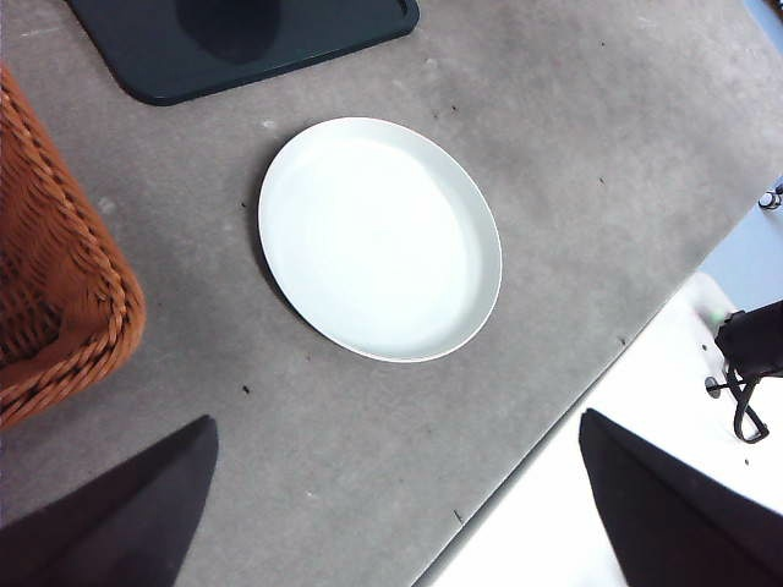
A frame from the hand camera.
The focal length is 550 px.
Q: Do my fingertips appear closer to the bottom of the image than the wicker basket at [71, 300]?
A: Yes.
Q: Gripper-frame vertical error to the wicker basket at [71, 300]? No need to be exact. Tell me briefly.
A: The gripper should go 3 centimetres down.
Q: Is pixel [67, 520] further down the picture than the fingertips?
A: Yes.
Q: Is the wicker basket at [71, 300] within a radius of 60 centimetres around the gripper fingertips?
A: yes
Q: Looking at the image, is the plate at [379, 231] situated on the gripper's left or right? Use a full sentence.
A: In this image, the plate at [379, 231] sits on the gripper's left.
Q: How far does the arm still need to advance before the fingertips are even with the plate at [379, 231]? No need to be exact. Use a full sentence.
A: For the fingertips to be even with the plate at [379, 231], the arm must advance 29 centimetres.
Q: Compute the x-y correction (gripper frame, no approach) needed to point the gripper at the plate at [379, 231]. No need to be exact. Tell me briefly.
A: Shift 2 centimetres left and 3 centimetres down.
